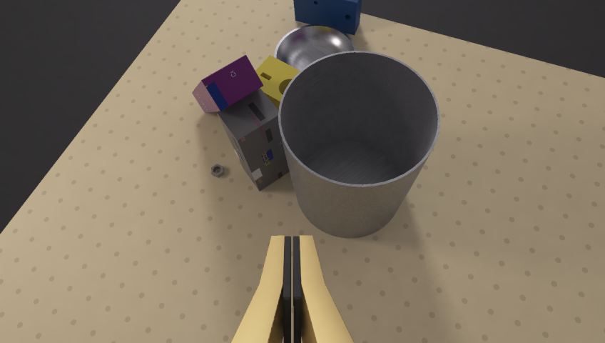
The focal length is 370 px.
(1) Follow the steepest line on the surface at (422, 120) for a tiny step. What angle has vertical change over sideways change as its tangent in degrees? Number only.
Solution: 90
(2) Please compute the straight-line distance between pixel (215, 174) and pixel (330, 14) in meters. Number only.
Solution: 0.253
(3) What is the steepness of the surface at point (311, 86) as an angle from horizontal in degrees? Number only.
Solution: 90
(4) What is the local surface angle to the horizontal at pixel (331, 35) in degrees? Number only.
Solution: 49
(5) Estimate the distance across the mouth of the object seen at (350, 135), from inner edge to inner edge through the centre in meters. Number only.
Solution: 0.116
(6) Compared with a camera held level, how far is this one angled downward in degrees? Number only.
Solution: 65
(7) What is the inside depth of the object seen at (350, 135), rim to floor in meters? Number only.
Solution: 0.142
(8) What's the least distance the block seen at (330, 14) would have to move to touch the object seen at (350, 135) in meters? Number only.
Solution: 0.159
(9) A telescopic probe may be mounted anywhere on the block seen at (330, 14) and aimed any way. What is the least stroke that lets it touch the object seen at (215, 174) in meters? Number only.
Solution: 0.236
